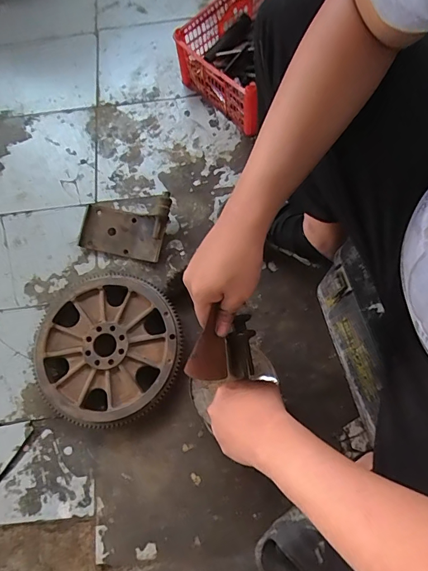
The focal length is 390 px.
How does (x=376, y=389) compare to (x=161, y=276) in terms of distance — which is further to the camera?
(x=161, y=276)

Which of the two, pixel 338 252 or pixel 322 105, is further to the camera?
pixel 338 252

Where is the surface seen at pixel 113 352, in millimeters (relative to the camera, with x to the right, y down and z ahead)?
(-208, 139, 815)

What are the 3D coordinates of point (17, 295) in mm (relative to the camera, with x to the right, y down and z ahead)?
(-447, 22, 899)

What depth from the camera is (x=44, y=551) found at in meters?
0.756

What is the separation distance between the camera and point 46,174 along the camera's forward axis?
95.4 centimetres

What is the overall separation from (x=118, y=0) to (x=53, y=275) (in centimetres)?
66.5

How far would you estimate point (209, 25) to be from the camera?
0.840 metres

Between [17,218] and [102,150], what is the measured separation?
26.6cm

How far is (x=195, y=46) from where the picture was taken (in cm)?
85.9

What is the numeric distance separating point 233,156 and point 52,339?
58.5 cm

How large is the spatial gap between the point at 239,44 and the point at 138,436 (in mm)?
888

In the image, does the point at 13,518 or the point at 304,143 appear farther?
the point at 13,518

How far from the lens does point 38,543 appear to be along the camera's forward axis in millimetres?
759

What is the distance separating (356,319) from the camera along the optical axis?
672 millimetres

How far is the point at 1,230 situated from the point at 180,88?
55.4 centimetres

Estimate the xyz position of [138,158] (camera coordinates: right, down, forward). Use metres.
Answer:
(-0.185, -0.310, 0.967)

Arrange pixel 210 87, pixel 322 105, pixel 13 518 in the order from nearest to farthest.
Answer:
pixel 322 105 < pixel 13 518 < pixel 210 87

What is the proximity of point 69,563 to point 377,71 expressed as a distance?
0.933 m

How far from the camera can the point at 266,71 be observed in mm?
480

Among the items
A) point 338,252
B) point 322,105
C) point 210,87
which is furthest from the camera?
point 210,87

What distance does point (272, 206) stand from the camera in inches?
15.97

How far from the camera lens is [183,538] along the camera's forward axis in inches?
29.12
